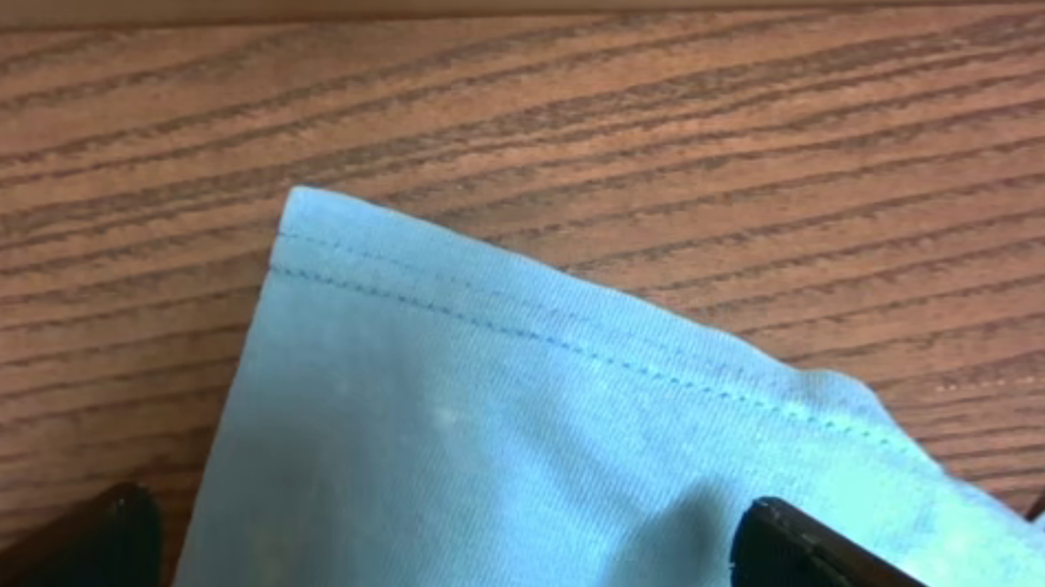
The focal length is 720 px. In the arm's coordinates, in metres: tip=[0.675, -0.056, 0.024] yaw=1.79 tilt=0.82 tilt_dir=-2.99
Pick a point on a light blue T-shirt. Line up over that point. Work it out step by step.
Light blue T-shirt: pixel (502, 447)
Spot straight below the gripper: (439, 528)
Gap right in the image ≈ 0.010 m
Gap up in the image ≈ 0.012 m
Image right, in the arm's axes = (cos(yaw), sin(yaw)) = (cos(1.79), sin(1.79)) = (-0.217, 0.976)
Image up, in the arm's axes = (-sin(yaw), cos(yaw)) = (-0.976, -0.217)
Move = gap right × image right + gap up × image up = 0.010 × (-0.217, 0.976) + 0.012 × (-0.976, -0.217) = (-0.014, 0.007) m
Target = tip + move = (0.675, -0.056) + (-0.014, 0.007) = (0.661, -0.049) m
Distance to move = √((-0.014)² + 0.007²) = 0.016 m
Lined up before moving (within 0.02 m)? 0.016 < 0.02, so yes
